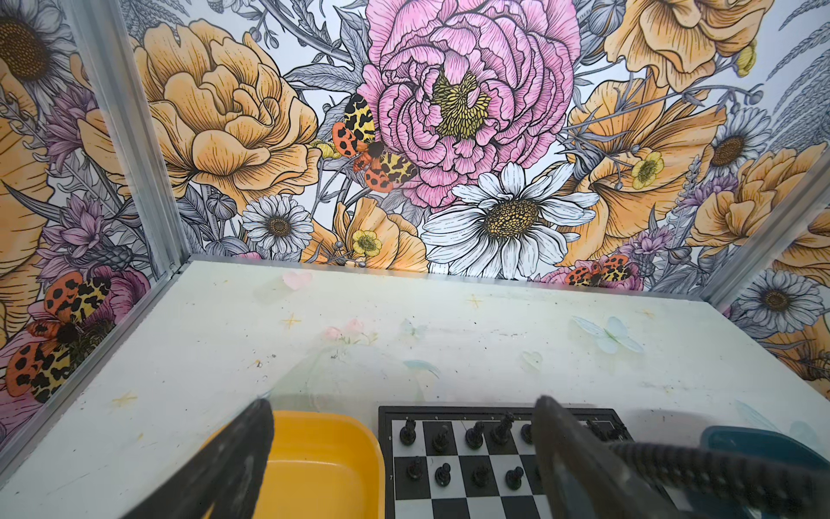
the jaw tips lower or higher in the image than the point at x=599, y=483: higher
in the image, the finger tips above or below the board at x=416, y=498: above
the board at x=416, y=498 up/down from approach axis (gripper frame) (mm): down: 238
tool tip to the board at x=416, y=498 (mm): 255
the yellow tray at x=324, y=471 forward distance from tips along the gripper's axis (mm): 110
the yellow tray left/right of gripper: left
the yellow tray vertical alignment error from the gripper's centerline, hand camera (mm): down: 233
